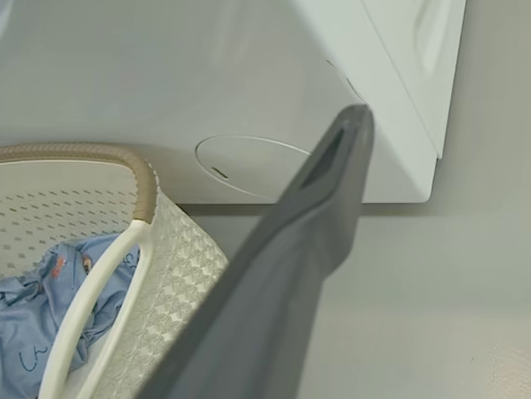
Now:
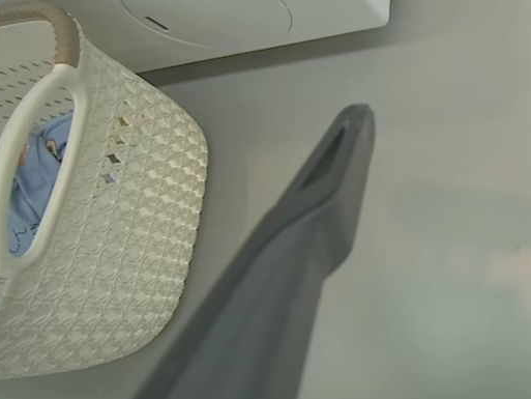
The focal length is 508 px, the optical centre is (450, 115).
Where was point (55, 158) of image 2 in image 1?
[89, 276]
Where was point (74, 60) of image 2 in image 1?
[149, 216]
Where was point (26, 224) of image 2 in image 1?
[47, 342]
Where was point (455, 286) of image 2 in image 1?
out of view
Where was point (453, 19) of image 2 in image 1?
[489, 197]
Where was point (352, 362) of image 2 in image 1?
out of view
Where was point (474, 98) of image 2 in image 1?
[501, 283]
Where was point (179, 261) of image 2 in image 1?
out of view
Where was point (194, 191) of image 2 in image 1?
hidden
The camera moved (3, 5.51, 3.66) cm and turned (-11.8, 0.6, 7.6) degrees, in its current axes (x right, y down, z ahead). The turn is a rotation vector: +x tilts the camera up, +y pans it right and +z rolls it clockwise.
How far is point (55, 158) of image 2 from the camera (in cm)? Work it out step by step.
Match in image 1: (89, 276)
Lens distortion: too large to triangulate
Depth by eye ~ 44.1 cm
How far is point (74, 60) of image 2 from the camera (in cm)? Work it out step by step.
Match in image 1: (149, 216)
Lens distortion: small
With the camera's turn undone = (149, 216) rotated by (11.8, -0.6, -7.6) degrees = (159, 149)
Disparity in y = 149 - 60 = 89 px
Pixels from centre = 149 - 115 = 34 px
Depth = (focal length * move down - pixels from centre * move ahead) / disparity = (508 * 5.51 - 34 * 3.66) / 89 = (2799.08 - 124.44) / 89 = 2674.64 / 89 = 30.1 cm
